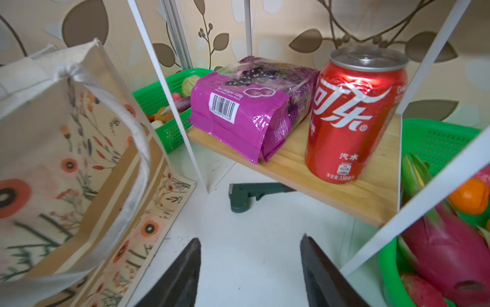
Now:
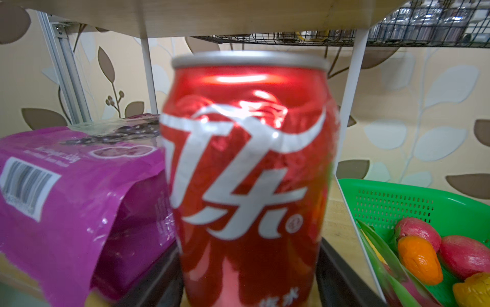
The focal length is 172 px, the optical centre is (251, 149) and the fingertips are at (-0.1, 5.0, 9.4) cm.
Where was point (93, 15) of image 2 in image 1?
out of view
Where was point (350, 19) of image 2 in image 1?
out of view
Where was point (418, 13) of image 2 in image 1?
out of view
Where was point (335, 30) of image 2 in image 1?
out of view
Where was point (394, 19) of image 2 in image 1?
out of view
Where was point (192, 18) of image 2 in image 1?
out of view
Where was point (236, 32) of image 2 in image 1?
out of view
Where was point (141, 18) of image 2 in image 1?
out of view
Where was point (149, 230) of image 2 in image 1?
[271, 134]
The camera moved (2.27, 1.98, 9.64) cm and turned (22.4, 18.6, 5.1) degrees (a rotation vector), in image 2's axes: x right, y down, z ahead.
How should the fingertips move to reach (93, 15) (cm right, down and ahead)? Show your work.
Match in image 1: out of view, so can't triangulate
Depth by eye ~ 16.1 cm
Right of the camera ~ -14.9 cm
Down from the camera ~ -11.7 cm
From the fingertips = (right, down, depth) - fingertips = (-14.9, -11.7, 16.1) - (-0.1, 5.0, 9.4) = (-14.8, -16.7, 6.7) cm
Between the fingers? no
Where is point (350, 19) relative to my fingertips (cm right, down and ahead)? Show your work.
Match in image 1: out of view, so can't triangulate
Depth by eye ~ 15.4 cm
Right of the camera ~ 8.9 cm
Down from the camera ~ -10.9 cm
From the fingertips = (right, down, depth) - fingertips = (8.9, -10.9, 15.4) - (-0.1, 5.0, 9.4) = (9.0, -15.9, 6.0) cm
Between the fingers? no
